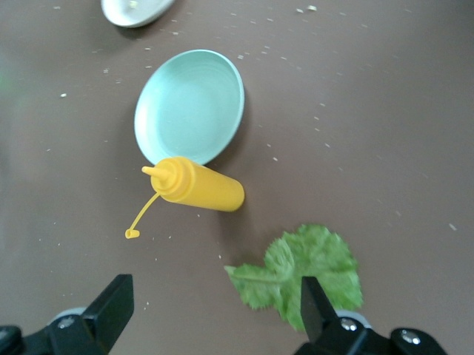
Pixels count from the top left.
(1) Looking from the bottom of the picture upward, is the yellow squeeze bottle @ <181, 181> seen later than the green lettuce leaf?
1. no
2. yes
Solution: 2. yes
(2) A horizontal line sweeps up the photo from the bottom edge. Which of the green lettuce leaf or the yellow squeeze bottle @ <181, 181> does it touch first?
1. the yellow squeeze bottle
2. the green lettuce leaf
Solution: 2. the green lettuce leaf
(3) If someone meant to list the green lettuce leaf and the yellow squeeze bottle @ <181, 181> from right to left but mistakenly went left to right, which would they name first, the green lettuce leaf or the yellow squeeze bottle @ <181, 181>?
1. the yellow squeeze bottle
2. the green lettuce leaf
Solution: 1. the yellow squeeze bottle
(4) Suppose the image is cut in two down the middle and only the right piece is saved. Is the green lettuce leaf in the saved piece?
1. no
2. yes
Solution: 2. yes
